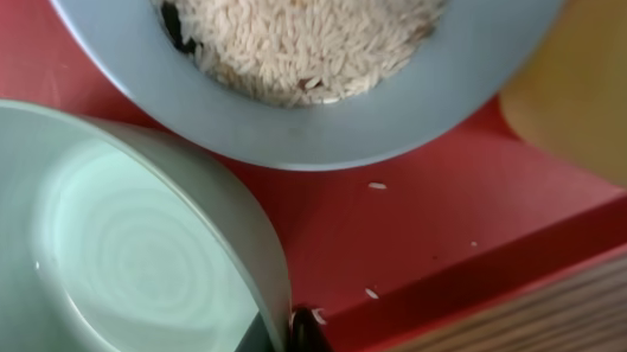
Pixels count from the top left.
Give me the range from the camera to the spot at pixel [185, 64].
Options: 41.9 centimetres | 17.4 centimetres | 27.0 centimetres | 11.2 centimetres
11.2 centimetres

depth from camera for the spot at pixel [538, 98]
Options: 18.1 centimetres | 12.1 centimetres | 27.1 centimetres | 40.5 centimetres
12.1 centimetres

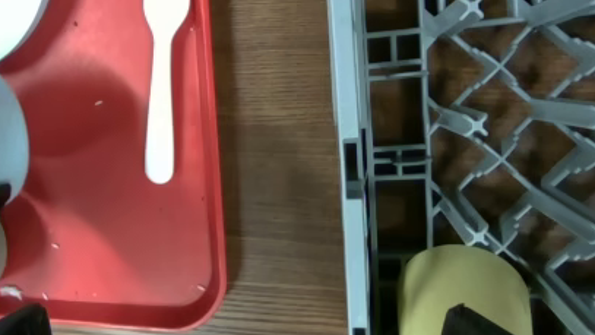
Give me the range from the camera to the spot at pixel [404, 166].
Options: 17.9 centimetres | 30.9 centimetres | 10.4 centimetres
30.9 centimetres

depth from camera for the spot at pixel [304, 122]
Options: 32.8 centimetres | 78.5 centimetres | 50.8 centimetres | 21.2 centimetres
32.8 centimetres

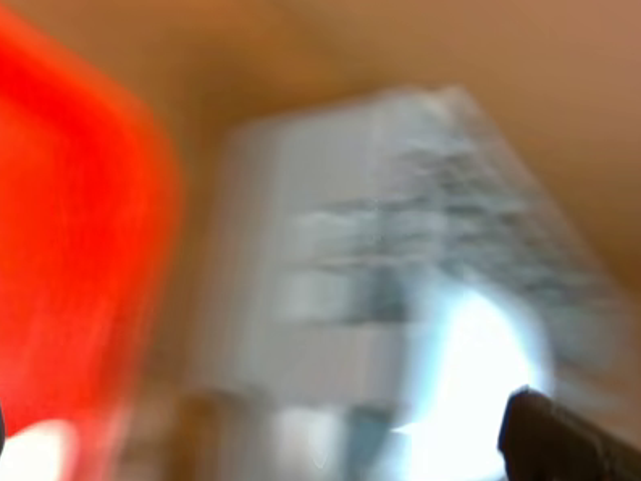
Give me the range from the camera to the spot at pixel [398, 149].
Options: 61.1 centimetres | 28.3 centimetres
28.3 centimetres

depth from camera for the spot at pixel [29, 63]
Options: 35.9 centimetres | 21.1 centimetres | 12.5 centimetres
21.1 centimetres

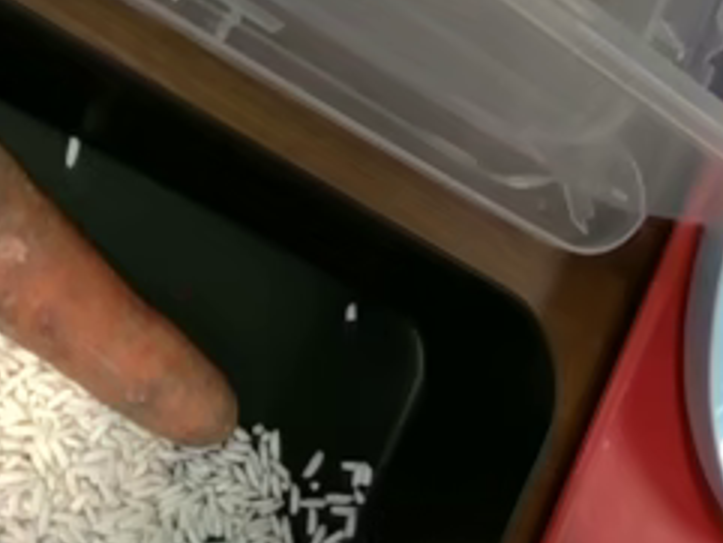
Give me the range from the camera to the spot at pixel [496, 103].
Options: 7.1 centimetres | 12.7 centimetres | 22.8 centimetres | 41.1 centimetres
22.8 centimetres

depth from camera for the spot at pixel [271, 505]
Options: 47.5 centimetres | 22.4 centimetres
22.4 centimetres

